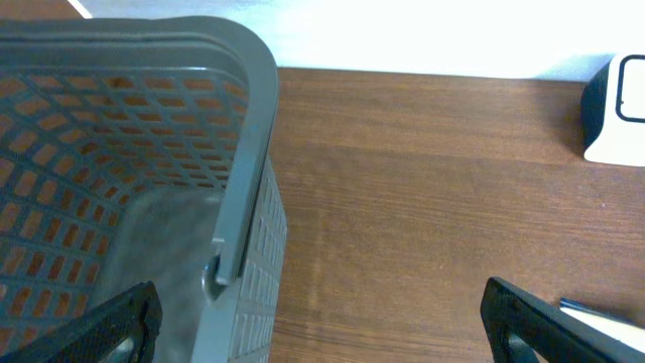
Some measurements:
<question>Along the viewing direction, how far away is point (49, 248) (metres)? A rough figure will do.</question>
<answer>I'd say 0.37 m.</answer>
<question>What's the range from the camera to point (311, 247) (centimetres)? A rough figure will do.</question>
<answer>Maybe 45 cm.</answer>
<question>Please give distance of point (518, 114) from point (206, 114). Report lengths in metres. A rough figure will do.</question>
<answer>They're about 0.45 m apart.</answer>
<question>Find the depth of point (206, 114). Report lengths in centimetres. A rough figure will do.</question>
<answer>About 33 cm from the camera.</answer>
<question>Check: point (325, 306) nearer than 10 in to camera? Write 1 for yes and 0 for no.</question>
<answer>0</answer>
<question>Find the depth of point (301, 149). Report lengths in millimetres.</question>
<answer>Roughly 513 mm.</answer>
